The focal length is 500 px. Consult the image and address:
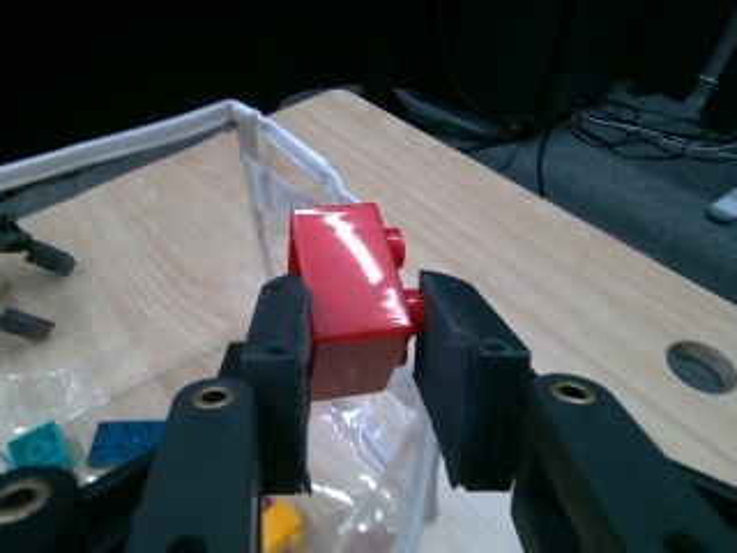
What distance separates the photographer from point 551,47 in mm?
1548

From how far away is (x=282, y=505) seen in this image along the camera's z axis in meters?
0.294

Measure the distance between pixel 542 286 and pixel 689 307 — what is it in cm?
12.2

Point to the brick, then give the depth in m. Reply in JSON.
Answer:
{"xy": [348, 286], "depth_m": 0.104}

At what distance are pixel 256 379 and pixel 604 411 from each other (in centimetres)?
4.6

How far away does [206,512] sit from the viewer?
4.8 centimetres

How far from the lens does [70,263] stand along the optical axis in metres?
0.453

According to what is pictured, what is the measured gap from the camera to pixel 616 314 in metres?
0.450

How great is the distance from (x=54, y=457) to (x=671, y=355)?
477 millimetres

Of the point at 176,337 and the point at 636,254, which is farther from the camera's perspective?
the point at 636,254

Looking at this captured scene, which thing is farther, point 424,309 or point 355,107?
point 355,107

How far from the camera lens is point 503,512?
0.331 m

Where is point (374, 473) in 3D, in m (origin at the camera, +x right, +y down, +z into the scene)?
(0.003, 0.135, 0.344)

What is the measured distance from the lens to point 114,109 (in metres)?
1.269

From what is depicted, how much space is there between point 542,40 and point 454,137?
404 mm

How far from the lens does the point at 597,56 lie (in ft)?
5.685

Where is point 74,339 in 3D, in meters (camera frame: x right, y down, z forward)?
(-0.251, 0.054, 0.405)

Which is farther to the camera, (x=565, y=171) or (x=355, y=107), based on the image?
(x=565, y=171)
